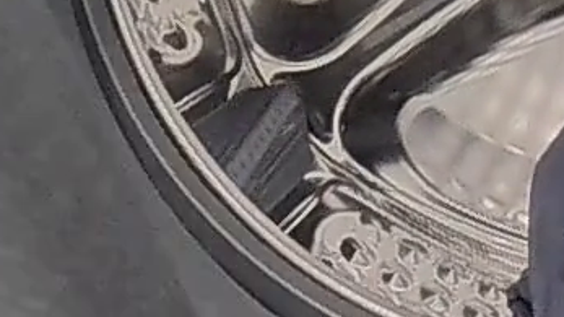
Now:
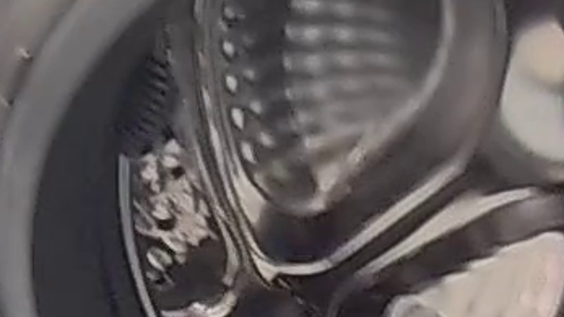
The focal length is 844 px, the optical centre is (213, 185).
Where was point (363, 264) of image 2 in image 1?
[371, 56]
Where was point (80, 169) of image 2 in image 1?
out of view
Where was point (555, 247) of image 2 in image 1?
out of view
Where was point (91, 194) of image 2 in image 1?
out of view
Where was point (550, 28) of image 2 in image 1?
out of view
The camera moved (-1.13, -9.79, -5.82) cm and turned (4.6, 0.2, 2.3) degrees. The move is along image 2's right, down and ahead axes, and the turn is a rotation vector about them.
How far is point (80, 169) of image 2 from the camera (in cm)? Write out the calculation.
Match in image 1: out of view, so can't triangulate
Estimated depth ~ 29.1 cm
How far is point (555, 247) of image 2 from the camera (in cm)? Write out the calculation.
Match in image 1: out of view, so can't triangulate
Estimated depth ~ 51.8 cm
